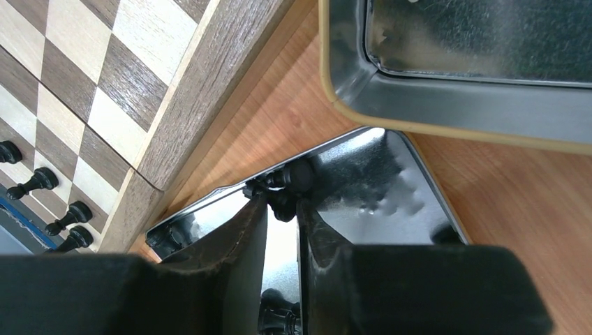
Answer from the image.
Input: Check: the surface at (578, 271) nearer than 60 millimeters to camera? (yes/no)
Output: No.
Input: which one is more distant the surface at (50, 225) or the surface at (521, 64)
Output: The surface at (50, 225).
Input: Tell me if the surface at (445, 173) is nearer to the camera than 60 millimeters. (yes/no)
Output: No.
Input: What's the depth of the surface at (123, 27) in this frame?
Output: Roughly 113 millimeters.
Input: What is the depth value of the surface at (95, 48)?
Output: Roughly 124 millimeters.
